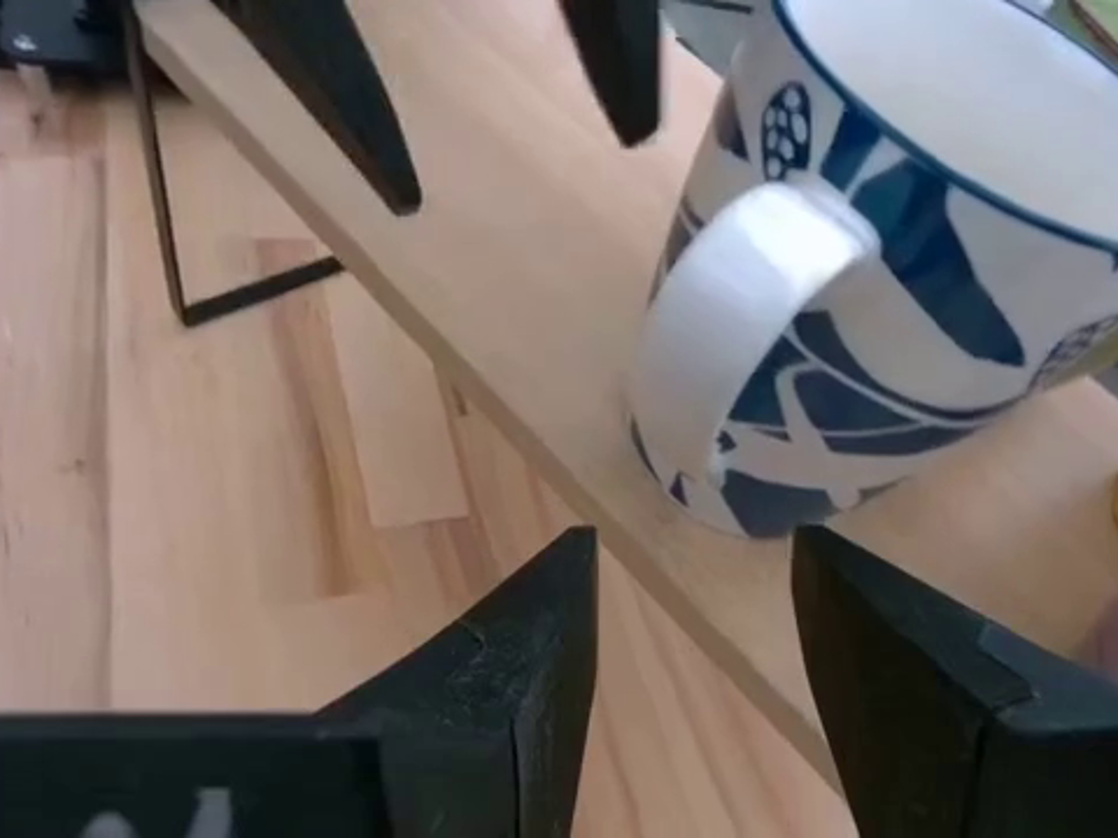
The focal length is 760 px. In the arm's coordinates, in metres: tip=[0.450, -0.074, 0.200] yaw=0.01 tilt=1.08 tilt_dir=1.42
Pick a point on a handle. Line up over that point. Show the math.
Handle: at (744, 306)
Spot straight below the gripper: below the picture
Gap right in the picture ~ -0.001 m
Gap up in the picture ~ 0.029 m
Picture right, in the arm's axes = (cos(yaw), sin(yaw)) = (cos(0.01), sin(0.01)) = (1.000, 0.010)
Picture up, in the arm's axes = (-sin(yaw), cos(yaw)) = (-0.010, 1.000)
Move = gap right * picture right + gap up * picture up = -0.001 * (1.000, 0.010) + 0.029 * (-0.010, 1.000) = (-0.001, 0.029) m
Goal = tip + move = (0.450, -0.074) + (-0.001, 0.029) = (0.449, -0.045) m
Distance to move = sqrt((-0.001)**2 + 0.029**2) = 0.029 m
Lined up before moving (within 0.02 m)? 0.029 >= 0.02, so no
